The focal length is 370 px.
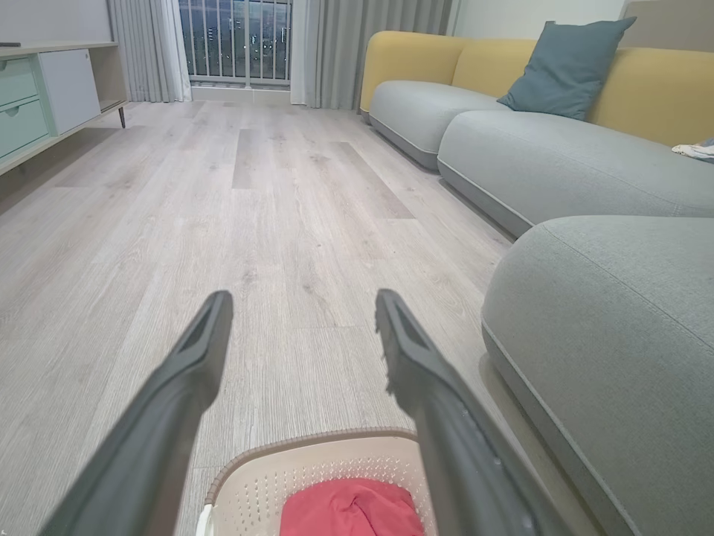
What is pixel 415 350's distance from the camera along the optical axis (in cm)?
8.2

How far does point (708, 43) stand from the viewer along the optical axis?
1405 millimetres

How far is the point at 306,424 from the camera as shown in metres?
0.636

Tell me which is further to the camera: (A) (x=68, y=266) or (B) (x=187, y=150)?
(B) (x=187, y=150)

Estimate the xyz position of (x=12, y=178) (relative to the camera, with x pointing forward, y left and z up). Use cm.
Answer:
(132.7, 144.2, 37.5)

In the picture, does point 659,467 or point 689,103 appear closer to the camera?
point 659,467

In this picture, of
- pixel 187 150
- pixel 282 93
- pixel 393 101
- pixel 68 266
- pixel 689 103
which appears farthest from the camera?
pixel 282 93

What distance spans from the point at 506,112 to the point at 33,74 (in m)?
1.909

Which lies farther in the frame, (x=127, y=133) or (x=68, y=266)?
(x=127, y=133)

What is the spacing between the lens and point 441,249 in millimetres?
1251

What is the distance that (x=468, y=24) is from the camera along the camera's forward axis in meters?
3.077

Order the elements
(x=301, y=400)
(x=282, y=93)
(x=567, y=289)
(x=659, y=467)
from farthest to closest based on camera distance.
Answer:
(x=282, y=93)
(x=301, y=400)
(x=567, y=289)
(x=659, y=467)

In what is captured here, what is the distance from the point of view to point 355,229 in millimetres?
1306

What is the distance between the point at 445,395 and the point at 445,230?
135.3cm

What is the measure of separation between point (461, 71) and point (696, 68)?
5.119 ft

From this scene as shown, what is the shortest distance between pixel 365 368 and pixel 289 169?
130.4 centimetres

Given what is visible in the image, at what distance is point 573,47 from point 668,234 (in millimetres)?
1492

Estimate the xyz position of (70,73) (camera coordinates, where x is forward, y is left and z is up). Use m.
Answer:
(1.382, 1.232, 0.842)

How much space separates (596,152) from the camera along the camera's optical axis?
1.110 metres

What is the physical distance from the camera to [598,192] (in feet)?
3.329

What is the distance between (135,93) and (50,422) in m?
3.246

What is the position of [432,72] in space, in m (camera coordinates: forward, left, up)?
(2.679, -0.547, 1.429)

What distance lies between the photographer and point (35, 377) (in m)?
0.614
